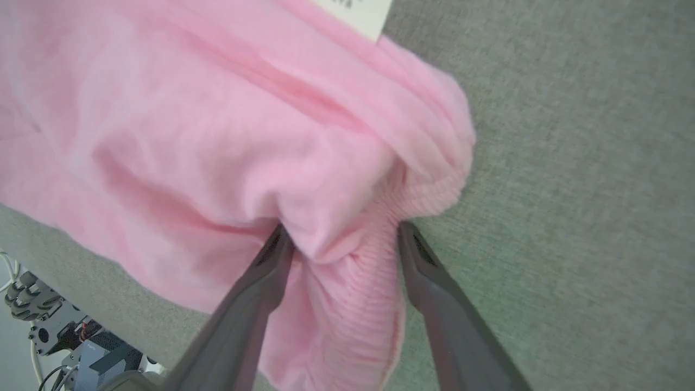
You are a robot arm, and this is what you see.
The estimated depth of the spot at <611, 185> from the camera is 9.0 centimeters.
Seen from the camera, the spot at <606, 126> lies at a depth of 8.9 centimeters.
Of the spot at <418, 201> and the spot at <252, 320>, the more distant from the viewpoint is the spot at <418, 201>.
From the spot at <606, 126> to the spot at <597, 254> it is 4.5 centimeters.
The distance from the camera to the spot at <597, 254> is 9.2 centimeters.
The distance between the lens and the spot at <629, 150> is 8.8 centimeters.
